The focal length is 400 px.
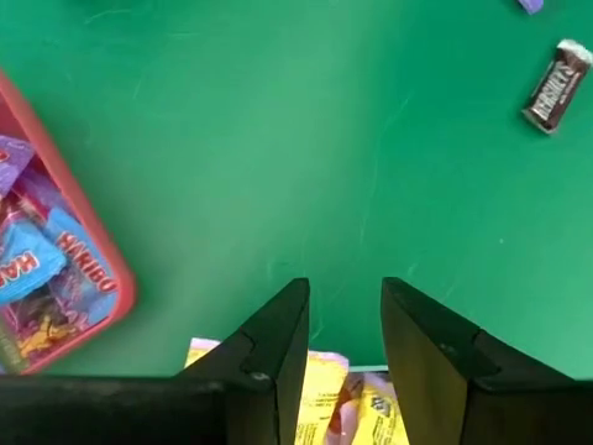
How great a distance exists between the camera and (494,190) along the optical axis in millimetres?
296

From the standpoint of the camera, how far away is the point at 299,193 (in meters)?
0.278

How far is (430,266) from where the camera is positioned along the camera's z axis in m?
0.280

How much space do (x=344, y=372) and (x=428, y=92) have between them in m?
0.218

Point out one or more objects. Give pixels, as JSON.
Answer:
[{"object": "pink tray", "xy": [80, 235]}]

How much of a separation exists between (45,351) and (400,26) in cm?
33.3

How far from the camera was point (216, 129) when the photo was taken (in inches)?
11.00

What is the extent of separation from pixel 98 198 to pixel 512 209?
0.957 feet

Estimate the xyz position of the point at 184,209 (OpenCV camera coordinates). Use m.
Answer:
(-0.075, -0.009, 0.267)

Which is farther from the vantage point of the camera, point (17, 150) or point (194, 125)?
point (194, 125)

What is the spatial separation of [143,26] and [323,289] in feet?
0.745

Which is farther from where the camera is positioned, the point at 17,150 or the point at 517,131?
the point at 517,131

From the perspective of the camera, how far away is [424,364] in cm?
7.3

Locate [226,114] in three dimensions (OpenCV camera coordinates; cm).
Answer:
(-4.9, -7.6, 28.2)

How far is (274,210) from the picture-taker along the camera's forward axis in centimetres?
27.4

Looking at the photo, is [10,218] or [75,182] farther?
[75,182]

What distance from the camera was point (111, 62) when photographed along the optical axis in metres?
0.279

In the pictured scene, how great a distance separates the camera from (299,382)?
8.2cm
